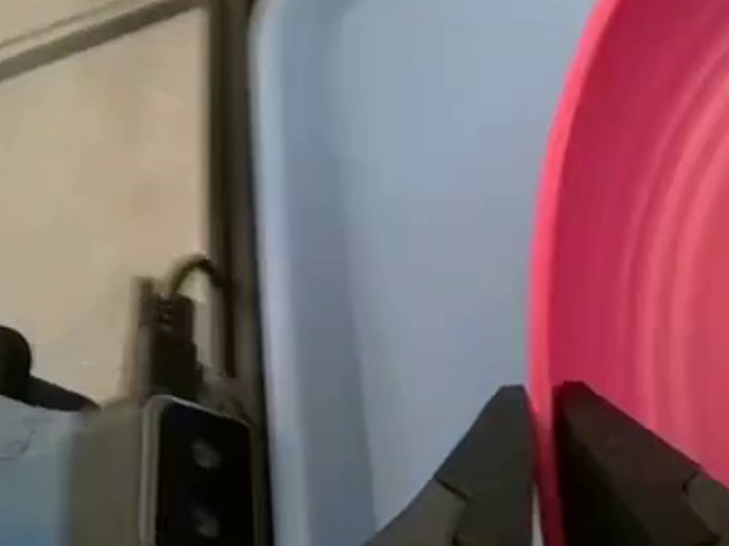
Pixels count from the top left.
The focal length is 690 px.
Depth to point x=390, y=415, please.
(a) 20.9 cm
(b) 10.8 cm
a

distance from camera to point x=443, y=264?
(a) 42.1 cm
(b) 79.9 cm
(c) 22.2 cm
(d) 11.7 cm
c

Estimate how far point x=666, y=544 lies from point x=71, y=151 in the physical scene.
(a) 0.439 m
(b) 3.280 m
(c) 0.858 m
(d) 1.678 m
d

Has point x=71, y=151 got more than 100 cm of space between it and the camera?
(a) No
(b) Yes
b

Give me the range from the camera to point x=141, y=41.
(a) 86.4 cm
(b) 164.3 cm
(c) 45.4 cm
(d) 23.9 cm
b

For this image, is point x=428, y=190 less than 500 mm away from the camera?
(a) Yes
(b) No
a

